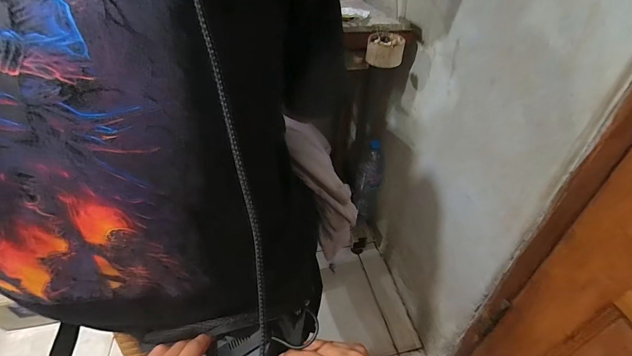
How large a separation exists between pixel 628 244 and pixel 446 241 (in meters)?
0.364

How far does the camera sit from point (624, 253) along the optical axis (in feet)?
1.159

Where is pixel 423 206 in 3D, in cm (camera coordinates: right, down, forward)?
(27.5, 7.2, 79.0)

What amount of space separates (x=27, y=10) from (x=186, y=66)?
8.5 cm

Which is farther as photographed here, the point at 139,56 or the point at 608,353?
the point at 608,353

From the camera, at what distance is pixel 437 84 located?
696 mm

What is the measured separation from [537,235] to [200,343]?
1.630ft

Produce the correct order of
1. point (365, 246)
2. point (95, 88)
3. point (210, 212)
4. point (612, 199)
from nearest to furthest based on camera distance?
point (95, 88)
point (210, 212)
point (612, 199)
point (365, 246)

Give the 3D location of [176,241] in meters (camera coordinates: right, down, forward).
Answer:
(-0.109, 0.049, 0.241)

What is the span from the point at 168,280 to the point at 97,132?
0.143 metres

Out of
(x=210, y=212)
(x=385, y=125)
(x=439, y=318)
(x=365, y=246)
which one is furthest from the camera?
(x=365, y=246)

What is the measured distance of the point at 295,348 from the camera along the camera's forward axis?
0.354 m

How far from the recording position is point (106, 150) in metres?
0.193

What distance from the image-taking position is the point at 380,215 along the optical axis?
108.7 centimetres

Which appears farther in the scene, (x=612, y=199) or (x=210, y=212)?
(x=612, y=199)

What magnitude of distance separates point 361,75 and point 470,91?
611mm

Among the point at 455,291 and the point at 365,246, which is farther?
the point at 365,246

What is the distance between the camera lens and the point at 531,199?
469mm

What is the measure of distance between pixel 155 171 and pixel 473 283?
63.8 cm

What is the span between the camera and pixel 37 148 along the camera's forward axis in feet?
0.627

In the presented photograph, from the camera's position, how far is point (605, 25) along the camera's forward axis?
34.7 centimetres

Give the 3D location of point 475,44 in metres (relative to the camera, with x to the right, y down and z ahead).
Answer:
(0.289, -0.242, 0.561)

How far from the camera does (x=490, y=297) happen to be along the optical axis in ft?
1.934
